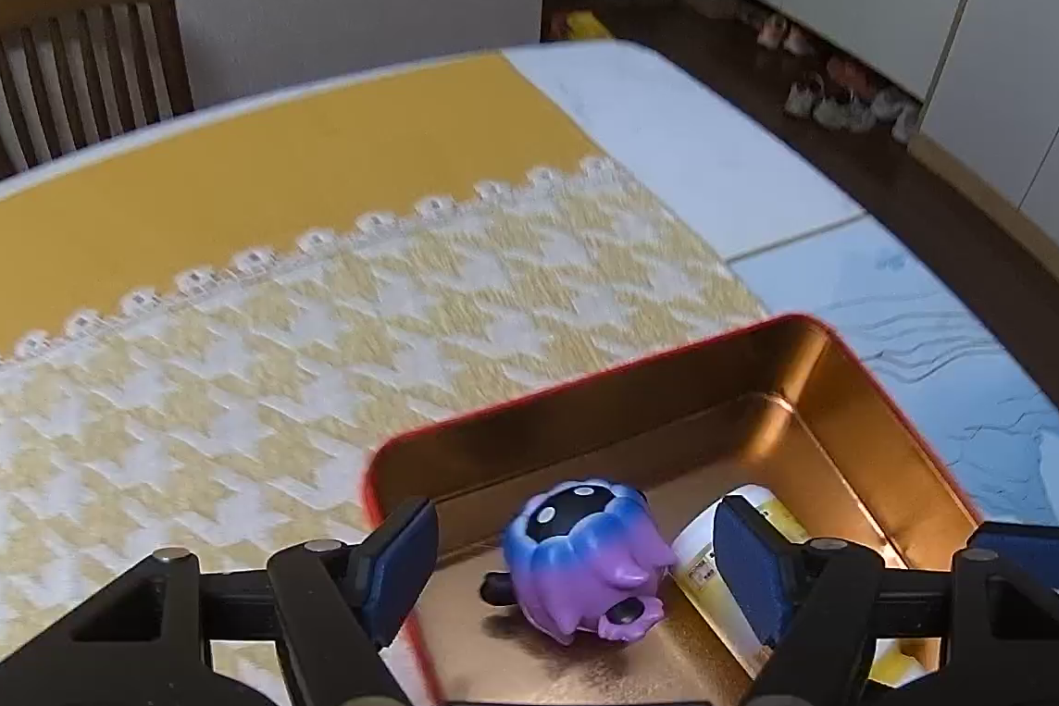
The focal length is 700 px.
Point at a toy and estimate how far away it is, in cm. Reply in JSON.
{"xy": [580, 562], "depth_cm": 19.6}
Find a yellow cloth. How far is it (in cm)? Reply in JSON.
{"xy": [233, 191], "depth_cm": 37.8}
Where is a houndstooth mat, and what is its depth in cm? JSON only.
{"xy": [233, 404], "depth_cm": 28.3}
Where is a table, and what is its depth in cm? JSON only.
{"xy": [705, 145], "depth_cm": 45.4}
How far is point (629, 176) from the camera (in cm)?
41.4
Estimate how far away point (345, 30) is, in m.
1.077
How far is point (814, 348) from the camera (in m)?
0.265
